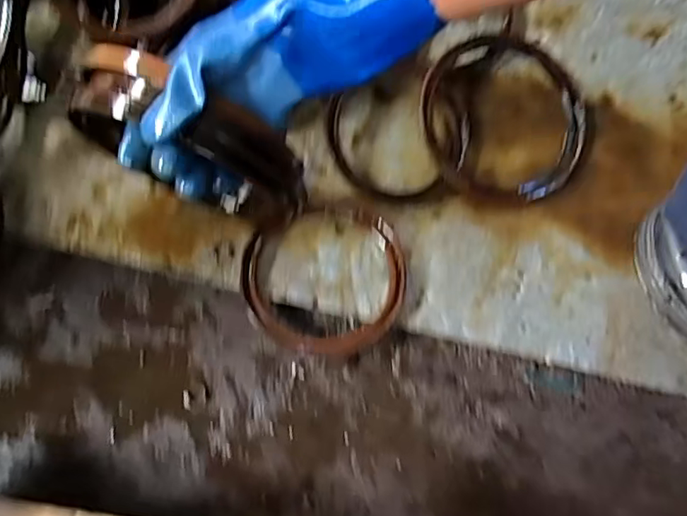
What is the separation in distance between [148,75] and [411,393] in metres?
0.368

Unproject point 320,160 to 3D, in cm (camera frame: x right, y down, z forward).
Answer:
(-2.6, -10.8, 61.9)

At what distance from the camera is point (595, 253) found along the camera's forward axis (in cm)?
59.5

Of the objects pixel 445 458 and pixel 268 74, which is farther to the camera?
pixel 445 458

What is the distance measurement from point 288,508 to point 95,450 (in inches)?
7.69

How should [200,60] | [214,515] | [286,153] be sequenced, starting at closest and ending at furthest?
[200,60] < [286,153] < [214,515]

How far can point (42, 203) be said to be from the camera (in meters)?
0.560

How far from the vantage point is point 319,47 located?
1.200 ft

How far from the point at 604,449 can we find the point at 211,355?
1.312 feet

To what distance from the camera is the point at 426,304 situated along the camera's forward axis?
0.554 meters

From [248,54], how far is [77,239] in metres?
0.300

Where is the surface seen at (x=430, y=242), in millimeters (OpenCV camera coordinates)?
(92, -16, 592)

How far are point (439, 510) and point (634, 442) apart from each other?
0.671 feet

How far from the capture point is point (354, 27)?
1.184 ft

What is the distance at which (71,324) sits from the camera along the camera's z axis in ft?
1.800

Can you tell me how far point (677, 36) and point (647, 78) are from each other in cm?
6.5

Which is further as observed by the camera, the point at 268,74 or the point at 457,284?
the point at 457,284

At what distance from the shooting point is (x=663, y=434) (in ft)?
1.811

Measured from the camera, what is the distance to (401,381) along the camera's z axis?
0.547 m

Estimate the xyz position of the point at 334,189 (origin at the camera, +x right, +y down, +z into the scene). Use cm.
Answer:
(-1.0, -7.3, 59.2)

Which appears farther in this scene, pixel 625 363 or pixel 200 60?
pixel 625 363

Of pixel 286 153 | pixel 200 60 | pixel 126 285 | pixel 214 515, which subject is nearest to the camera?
pixel 200 60

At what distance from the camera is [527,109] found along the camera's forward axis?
2.132ft
